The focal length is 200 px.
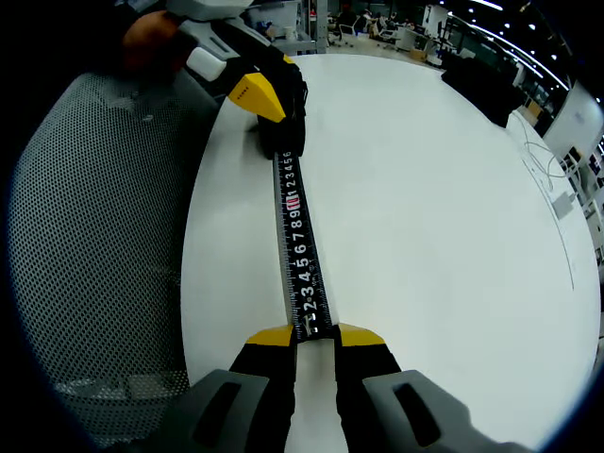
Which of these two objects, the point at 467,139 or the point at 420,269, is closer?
the point at 420,269

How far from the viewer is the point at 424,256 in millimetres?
143

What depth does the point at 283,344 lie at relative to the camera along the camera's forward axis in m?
0.080

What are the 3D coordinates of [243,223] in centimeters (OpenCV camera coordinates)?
(-5.5, -0.7, 16.0)

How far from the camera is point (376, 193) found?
0.169 meters

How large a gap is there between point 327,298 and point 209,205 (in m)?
0.133

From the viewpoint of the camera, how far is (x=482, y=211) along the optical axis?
6.30 inches

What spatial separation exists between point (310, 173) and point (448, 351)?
19.7 centimetres

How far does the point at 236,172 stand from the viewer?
7.30 inches

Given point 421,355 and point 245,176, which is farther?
point 245,176

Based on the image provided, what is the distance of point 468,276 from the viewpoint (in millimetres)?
132

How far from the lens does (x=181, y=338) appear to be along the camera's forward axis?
132 mm

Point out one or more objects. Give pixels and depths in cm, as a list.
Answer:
- blade [300,245]: 14.2 cm

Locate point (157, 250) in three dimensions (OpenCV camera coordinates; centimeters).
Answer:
(-14.1, 1.7, 14.5)

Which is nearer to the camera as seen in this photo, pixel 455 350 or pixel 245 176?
pixel 455 350

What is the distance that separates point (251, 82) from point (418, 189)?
0.170m

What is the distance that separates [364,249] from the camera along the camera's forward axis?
5.79 inches

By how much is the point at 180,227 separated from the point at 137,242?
0.055 meters
